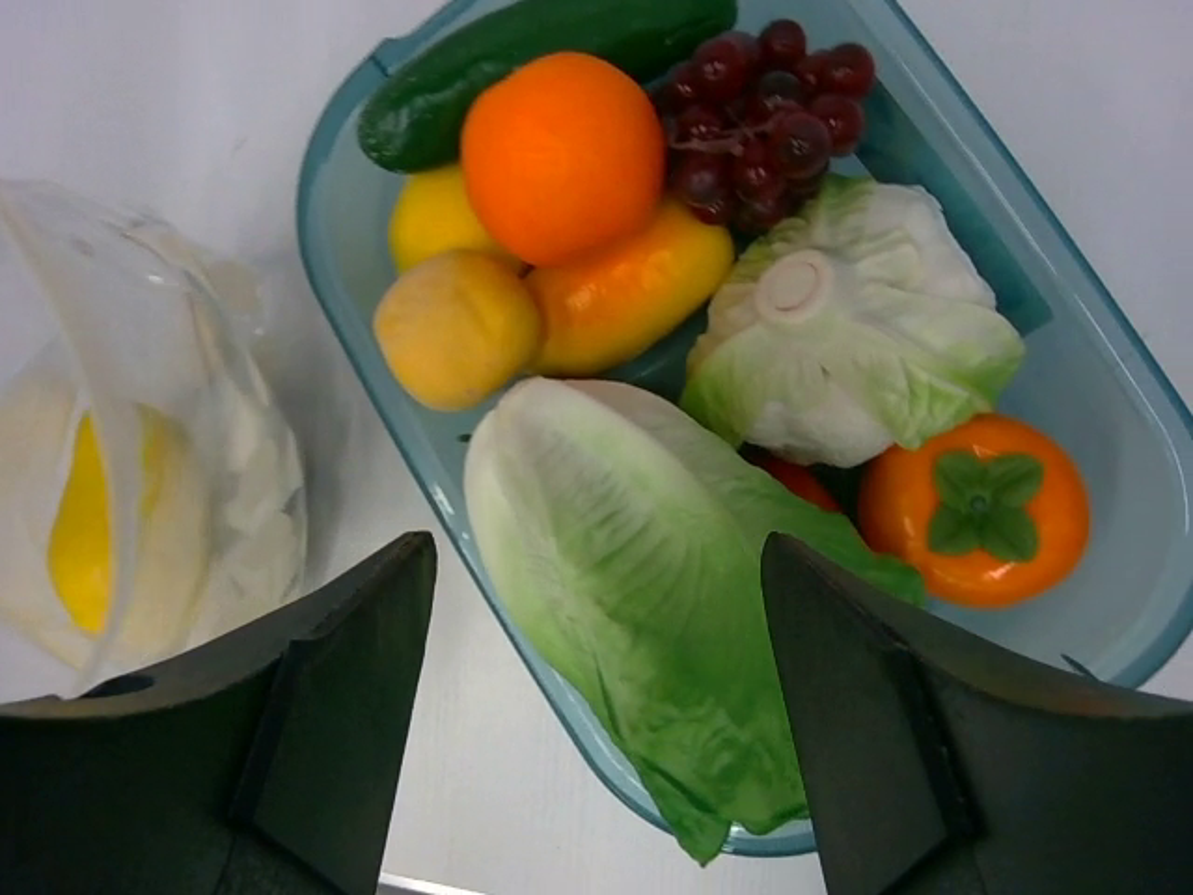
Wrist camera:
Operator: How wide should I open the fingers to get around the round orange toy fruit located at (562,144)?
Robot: It measures about 0.074 m.
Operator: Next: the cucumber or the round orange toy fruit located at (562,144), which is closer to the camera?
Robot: The round orange toy fruit is closer.
